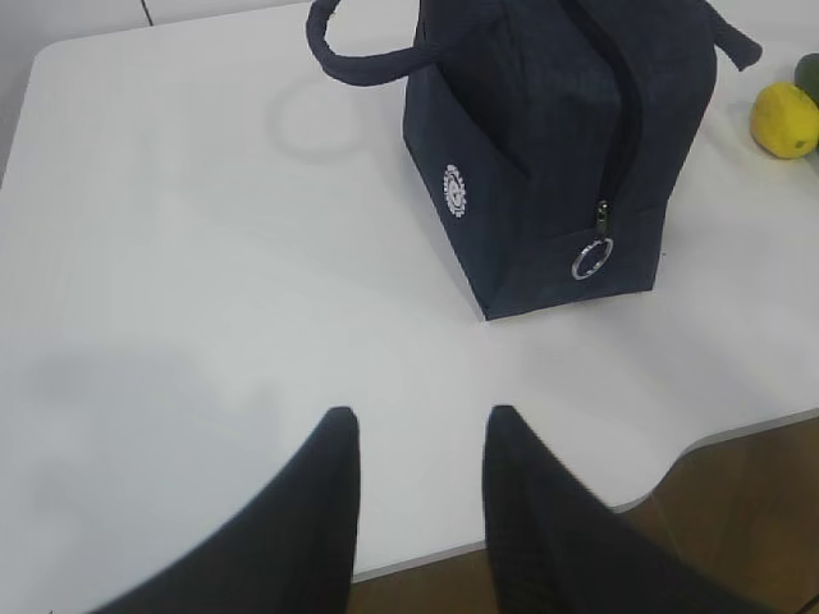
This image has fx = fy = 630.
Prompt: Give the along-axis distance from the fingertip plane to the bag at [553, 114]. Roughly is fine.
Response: 21 centimetres

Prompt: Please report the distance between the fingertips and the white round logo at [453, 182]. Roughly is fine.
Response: 31 centimetres

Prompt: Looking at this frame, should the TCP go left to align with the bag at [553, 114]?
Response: no

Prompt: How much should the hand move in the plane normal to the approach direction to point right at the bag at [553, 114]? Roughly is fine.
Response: right 6 centimetres, up 4 centimetres

